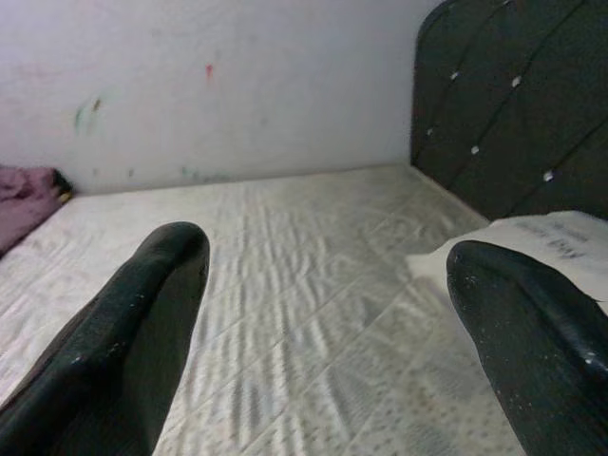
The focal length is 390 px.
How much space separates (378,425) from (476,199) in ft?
2.40

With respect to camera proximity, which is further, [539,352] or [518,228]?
[518,228]

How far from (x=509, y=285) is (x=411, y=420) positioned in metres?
0.52

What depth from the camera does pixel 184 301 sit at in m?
0.09

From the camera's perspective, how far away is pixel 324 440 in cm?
49.6

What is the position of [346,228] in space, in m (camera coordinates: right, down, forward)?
(0.114, 0.006, 1.025)

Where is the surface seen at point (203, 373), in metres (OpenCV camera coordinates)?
(-0.155, 0.232, 0.606)

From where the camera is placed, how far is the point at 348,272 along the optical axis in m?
0.84

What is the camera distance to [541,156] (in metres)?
0.80

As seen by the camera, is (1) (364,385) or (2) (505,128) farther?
(2) (505,128)

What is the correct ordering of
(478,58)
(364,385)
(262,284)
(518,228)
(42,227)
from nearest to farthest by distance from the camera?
(364,385)
(518,228)
(262,284)
(478,58)
(42,227)

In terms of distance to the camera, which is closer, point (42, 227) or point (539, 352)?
point (539, 352)

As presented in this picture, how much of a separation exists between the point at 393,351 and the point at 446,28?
927 millimetres

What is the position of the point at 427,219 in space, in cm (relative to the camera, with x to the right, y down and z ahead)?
(33.7, -1.7, 104.1)

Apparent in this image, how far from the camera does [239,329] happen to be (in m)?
0.70

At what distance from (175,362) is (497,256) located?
2.96 inches

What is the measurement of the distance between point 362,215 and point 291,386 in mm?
615

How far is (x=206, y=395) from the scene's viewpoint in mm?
568

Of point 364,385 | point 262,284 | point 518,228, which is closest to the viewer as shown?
point 364,385

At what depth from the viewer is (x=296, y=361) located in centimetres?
61.9

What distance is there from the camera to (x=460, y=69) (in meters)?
1.05

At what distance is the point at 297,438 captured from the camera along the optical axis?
0.50m

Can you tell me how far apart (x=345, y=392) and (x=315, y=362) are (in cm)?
7.3
